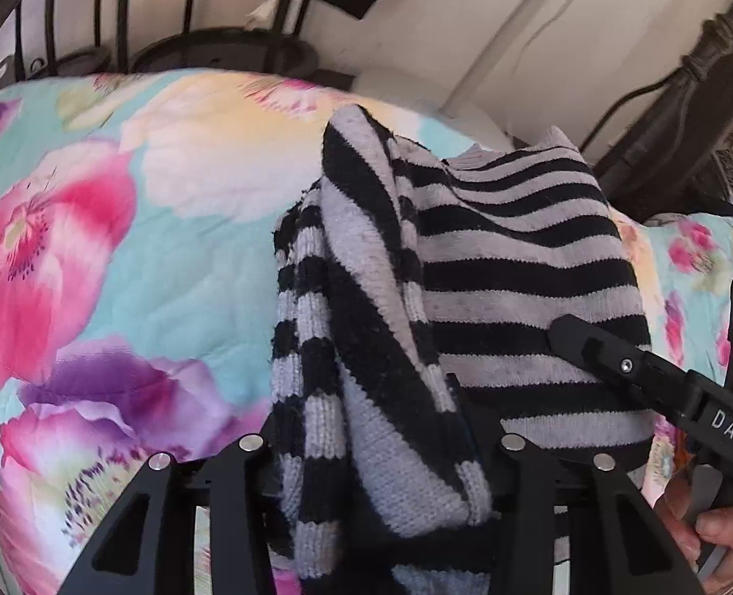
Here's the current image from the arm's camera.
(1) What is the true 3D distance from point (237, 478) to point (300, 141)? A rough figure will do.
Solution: 23 cm.
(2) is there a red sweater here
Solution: Nope.
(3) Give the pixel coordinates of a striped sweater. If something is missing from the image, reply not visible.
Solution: (513, 277)
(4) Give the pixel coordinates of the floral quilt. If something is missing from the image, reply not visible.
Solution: (128, 256)
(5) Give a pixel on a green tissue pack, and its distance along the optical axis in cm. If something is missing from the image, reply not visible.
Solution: not visible
